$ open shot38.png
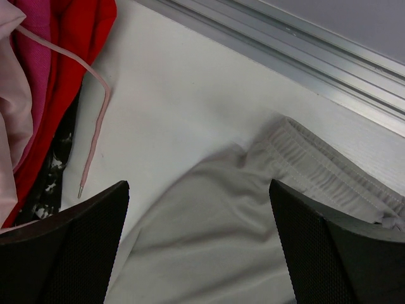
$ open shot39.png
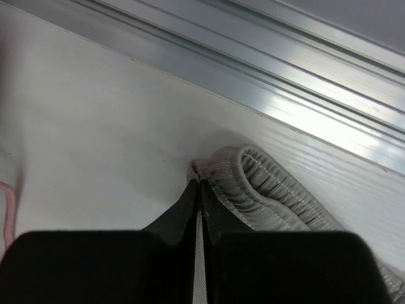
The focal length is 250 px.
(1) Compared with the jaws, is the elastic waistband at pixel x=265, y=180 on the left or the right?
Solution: right
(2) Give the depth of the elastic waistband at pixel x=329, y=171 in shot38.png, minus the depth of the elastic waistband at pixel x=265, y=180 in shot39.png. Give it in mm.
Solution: 85
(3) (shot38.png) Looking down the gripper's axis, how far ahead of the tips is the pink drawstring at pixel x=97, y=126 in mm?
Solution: 143
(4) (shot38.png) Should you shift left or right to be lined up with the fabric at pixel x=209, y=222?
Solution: right
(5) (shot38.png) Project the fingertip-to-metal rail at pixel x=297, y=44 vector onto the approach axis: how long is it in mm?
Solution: 176
